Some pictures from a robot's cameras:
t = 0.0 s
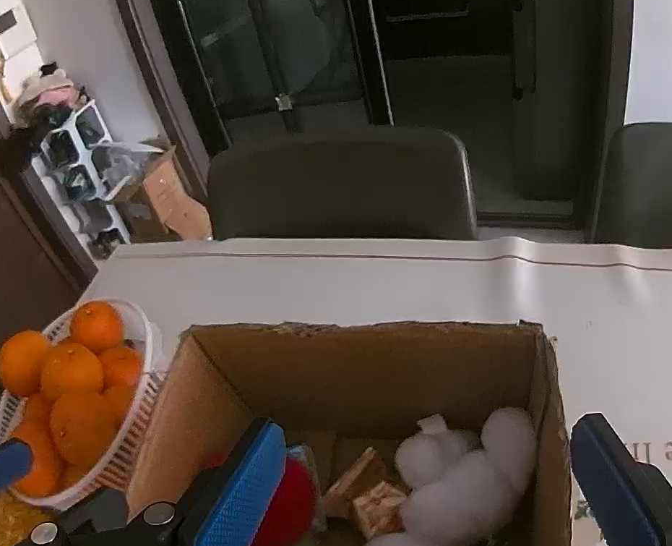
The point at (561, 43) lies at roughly 114 centimetres from the camera.
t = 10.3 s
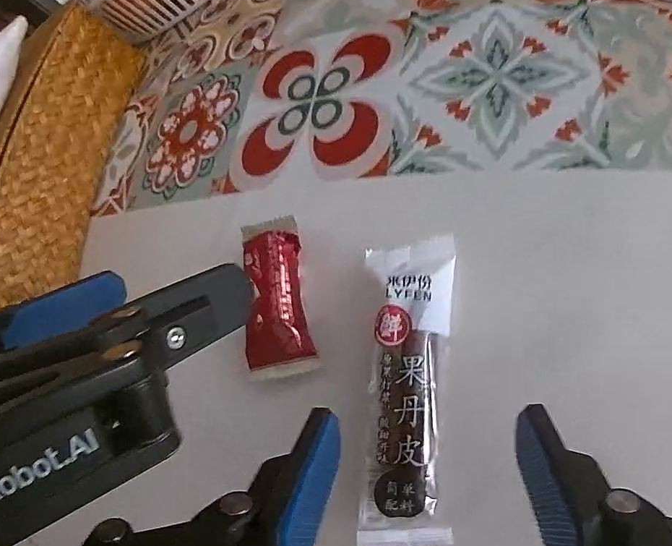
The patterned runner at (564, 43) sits 16 centimetres from the camera.
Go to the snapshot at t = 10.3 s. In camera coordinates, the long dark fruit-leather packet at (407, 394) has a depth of 14 centimetres.
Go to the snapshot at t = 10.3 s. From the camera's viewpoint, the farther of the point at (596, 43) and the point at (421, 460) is the point at (596, 43).
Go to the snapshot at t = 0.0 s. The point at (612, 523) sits 7 centimetres from the camera.
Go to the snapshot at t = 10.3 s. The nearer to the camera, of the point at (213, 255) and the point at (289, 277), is the point at (289, 277).
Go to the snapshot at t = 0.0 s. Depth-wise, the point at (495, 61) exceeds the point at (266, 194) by 213 centimetres.
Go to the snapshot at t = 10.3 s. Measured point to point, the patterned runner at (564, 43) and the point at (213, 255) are 19 centimetres apart.
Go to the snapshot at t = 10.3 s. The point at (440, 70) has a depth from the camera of 19 centimetres.
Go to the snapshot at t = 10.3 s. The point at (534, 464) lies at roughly 9 centimetres from the camera.
